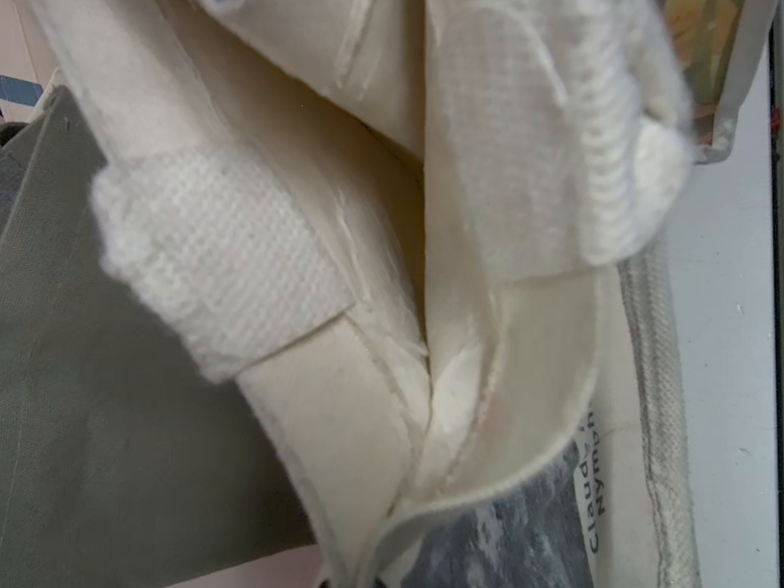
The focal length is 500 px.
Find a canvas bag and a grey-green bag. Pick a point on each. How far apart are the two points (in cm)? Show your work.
Canvas bag: at (249, 188), depth ≈ 7.1 cm
Grey-green bag: at (62, 477), depth ≈ 20.6 cm
Offset in the image plane ≈ 13.0 cm
Depth offset = 20.6 - 7.1 = 13.5 cm
Total distance = √(offset in the image plane² + depth offset²) = √(13.0² + 13.5²) = 18.7 cm
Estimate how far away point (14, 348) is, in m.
0.195
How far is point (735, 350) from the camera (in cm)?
31.6
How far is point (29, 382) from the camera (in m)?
0.198
